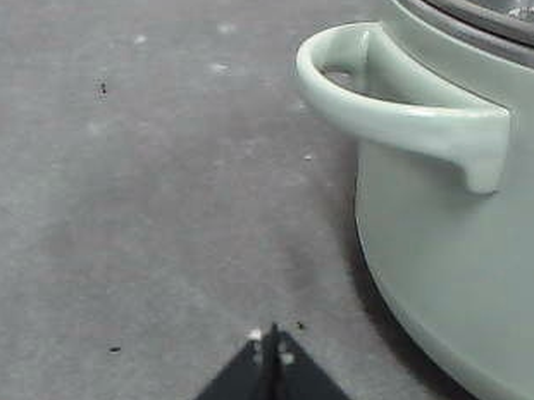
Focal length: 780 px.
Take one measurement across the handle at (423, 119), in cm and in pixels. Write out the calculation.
Real size ~ 7.1 cm
Opposite edges: (306, 41), (500, 170)
Apparent size = sqrt((500 - 306)**2 + (170 - 41)**2) = 233 px
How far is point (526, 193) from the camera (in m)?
0.210
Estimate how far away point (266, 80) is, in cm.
50.3
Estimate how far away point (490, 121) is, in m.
0.206
